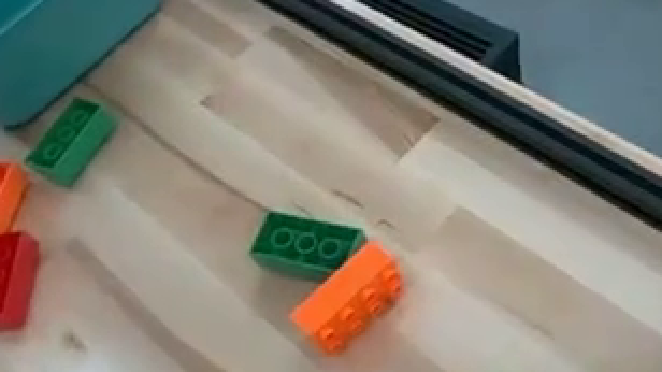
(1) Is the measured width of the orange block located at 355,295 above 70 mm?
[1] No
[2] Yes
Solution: 1
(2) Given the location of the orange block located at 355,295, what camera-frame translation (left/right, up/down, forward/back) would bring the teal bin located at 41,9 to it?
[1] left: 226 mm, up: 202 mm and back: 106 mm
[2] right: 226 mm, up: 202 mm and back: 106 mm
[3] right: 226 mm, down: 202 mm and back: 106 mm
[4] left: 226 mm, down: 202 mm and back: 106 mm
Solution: 3
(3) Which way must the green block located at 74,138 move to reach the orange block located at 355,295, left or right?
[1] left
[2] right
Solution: 2
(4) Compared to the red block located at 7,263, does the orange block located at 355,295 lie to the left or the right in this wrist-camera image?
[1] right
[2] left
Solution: 1
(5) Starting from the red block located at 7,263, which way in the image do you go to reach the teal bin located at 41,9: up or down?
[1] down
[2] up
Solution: 2
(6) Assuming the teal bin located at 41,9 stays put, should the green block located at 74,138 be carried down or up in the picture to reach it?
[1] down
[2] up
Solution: 2
